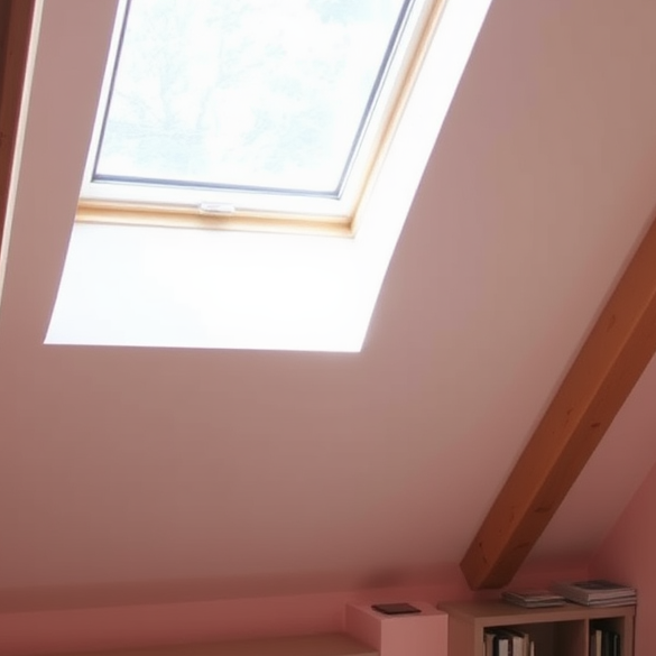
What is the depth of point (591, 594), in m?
4.879
